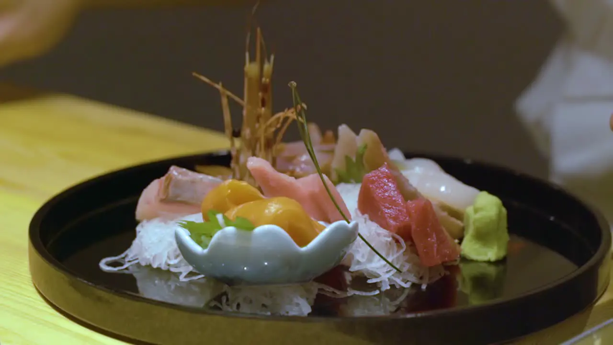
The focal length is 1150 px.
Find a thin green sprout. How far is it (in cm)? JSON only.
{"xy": [315, 163], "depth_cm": 53.8}
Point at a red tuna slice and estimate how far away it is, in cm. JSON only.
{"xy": [384, 202], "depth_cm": 57.2}
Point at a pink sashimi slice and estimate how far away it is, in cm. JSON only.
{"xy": [299, 190], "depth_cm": 57.0}
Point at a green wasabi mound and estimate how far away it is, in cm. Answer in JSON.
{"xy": [485, 229], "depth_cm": 58.1}
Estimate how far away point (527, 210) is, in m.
0.66
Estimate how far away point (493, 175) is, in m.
0.69
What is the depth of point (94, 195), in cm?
65.4
